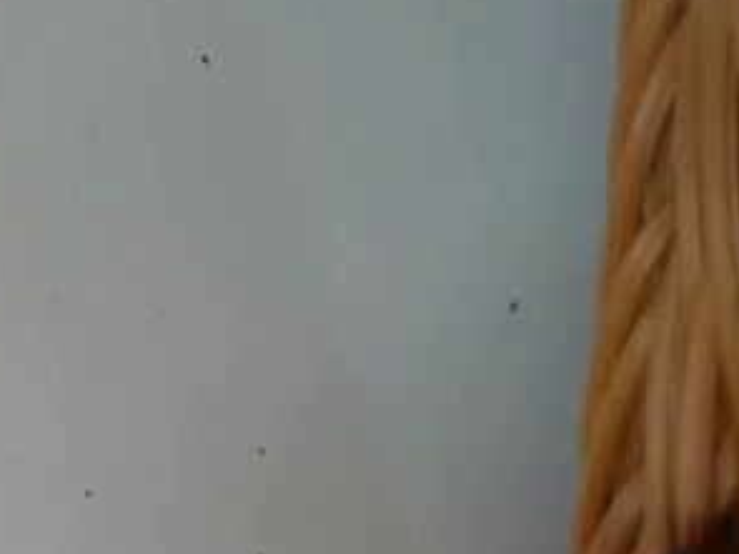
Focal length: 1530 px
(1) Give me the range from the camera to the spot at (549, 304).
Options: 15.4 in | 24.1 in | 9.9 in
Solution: 9.9 in
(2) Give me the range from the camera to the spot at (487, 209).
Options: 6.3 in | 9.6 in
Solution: 9.6 in
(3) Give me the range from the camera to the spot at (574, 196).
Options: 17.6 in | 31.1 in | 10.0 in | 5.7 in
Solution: 10.0 in
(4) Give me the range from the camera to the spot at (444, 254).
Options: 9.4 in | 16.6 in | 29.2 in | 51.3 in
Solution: 9.4 in
